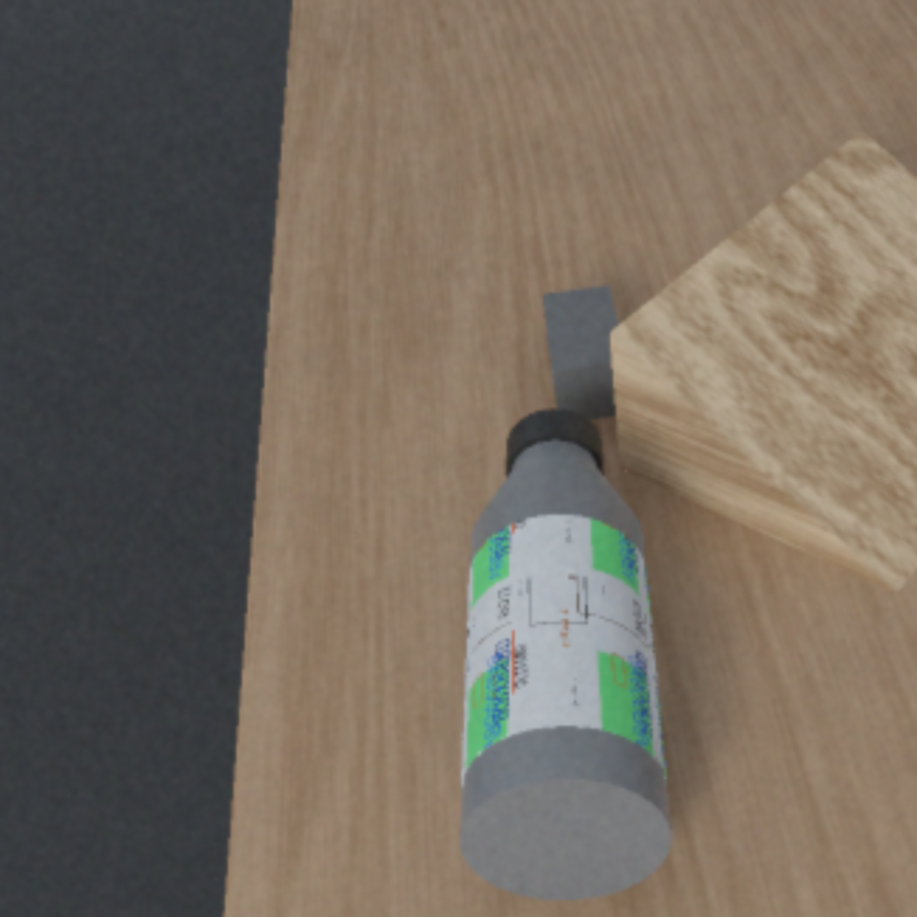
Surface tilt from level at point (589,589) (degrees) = 23
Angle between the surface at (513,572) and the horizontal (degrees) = 24
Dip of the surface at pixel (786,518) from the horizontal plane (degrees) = 89
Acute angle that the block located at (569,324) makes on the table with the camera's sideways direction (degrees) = 88
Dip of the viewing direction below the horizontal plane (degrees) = 39
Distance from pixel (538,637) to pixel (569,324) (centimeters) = 17.4
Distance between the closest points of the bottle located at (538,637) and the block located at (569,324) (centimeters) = 4.3
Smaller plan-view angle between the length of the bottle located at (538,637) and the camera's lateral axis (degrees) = 88
